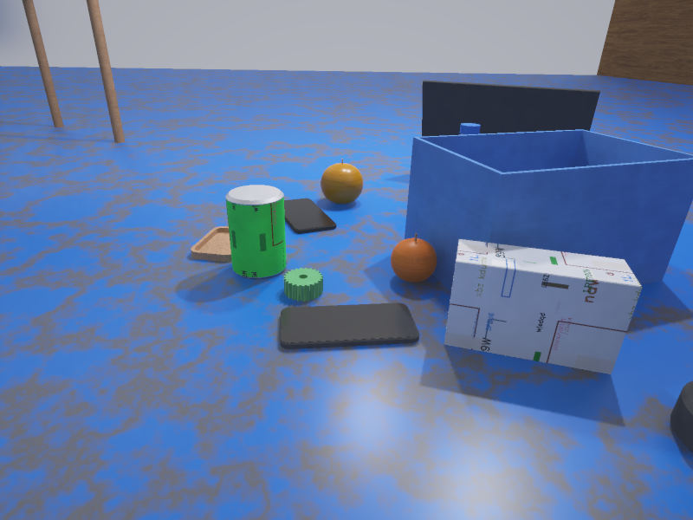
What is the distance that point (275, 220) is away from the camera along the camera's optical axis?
57.2 cm

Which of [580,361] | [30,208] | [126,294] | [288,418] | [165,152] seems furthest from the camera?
[165,152]

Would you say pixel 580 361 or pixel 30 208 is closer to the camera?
pixel 580 361

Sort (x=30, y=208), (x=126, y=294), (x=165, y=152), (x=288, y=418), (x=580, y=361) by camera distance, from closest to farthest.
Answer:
(x=288, y=418)
(x=580, y=361)
(x=126, y=294)
(x=30, y=208)
(x=165, y=152)

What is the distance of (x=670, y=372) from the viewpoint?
44.6cm

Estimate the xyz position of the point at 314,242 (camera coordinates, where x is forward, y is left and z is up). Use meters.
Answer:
(0.712, 0.050, 0.028)

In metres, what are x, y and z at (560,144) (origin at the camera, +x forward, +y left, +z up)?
(0.708, -0.339, 0.183)

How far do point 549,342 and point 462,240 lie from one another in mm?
133

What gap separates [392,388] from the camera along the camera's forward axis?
41.5cm

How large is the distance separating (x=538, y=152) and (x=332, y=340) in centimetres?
46.6

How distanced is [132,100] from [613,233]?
2.305 meters

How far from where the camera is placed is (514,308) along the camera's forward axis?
438 millimetres

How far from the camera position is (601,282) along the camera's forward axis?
15.92 inches

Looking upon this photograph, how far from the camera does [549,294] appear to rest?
1.385 ft

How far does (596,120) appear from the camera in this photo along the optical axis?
1.957m

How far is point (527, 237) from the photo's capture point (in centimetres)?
50.5

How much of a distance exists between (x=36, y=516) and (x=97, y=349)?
184 mm

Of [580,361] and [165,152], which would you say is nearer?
[580,361]

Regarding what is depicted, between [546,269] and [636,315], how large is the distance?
0.679 ft

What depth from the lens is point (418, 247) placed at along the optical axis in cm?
57.3

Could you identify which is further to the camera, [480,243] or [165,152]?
[165,152]

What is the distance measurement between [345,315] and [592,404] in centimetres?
25.6

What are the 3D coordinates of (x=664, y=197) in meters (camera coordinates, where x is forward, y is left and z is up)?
(0.551, -0.391, 0.077)
